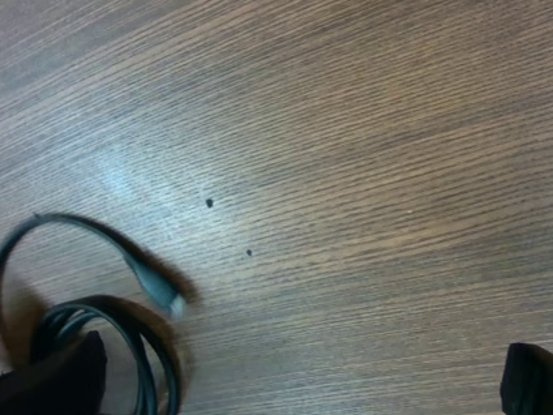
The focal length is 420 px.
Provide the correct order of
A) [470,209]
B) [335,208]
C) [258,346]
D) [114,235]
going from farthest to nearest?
[114,235] → [258,346] → [335,208] → [470,209]

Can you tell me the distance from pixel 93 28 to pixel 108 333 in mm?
177

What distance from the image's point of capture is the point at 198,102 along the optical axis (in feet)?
0.74

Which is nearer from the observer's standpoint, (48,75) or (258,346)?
(258,346)

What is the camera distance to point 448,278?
0.19 meters

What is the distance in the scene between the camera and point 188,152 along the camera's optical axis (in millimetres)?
231

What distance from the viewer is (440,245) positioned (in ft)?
0.63

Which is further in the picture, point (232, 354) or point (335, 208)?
point (232, 354)

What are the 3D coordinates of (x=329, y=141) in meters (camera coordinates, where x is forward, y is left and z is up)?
(0.206, -0.026, 0.032)

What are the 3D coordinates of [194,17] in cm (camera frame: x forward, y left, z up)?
(22.2, 4.2, 9.8)

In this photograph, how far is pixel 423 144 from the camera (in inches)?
7.52

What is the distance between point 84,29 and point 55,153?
0.07 m

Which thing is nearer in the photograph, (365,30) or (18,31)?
(365,30)

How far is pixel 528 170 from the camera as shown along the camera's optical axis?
0.582 feet

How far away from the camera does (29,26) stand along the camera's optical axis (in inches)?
10.11

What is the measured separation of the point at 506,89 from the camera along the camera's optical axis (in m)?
0.18

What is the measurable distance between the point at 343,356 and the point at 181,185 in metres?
0.12

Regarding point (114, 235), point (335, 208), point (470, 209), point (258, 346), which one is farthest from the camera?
point (114, 235)

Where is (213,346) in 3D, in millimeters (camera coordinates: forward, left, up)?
(240, 35, -78)

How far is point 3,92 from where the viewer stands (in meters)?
0.27

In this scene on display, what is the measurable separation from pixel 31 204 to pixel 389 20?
0.23 meters

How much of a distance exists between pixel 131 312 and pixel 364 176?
0.518 ft

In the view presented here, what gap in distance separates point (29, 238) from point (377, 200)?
0.22 metres
